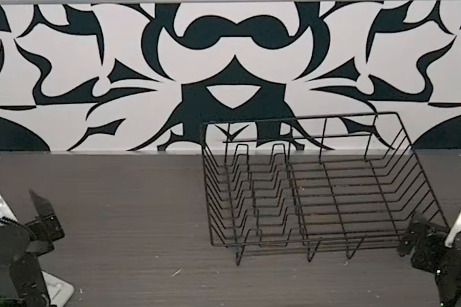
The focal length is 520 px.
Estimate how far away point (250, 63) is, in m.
1.100
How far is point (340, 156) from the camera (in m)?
1.236
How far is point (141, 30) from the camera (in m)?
1.038
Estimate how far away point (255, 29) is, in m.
1.034
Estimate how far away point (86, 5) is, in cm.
99.1
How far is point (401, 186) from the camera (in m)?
1.111
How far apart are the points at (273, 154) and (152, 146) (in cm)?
30.5
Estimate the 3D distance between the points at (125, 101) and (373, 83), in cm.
55.5
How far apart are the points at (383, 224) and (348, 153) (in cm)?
22.6
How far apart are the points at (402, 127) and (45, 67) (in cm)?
78.2
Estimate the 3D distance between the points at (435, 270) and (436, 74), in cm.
58.8
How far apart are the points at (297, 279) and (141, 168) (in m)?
0.473
